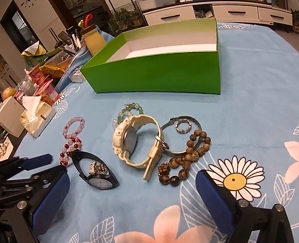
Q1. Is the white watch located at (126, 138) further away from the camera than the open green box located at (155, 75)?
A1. no

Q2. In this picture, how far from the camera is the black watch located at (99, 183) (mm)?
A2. 168 mm

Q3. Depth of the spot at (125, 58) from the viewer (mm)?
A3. 420 mm

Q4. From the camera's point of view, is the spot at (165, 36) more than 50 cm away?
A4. no

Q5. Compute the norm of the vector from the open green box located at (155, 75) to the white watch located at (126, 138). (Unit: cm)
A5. 12 cm

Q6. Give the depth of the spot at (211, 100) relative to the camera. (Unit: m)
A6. 0.21 m

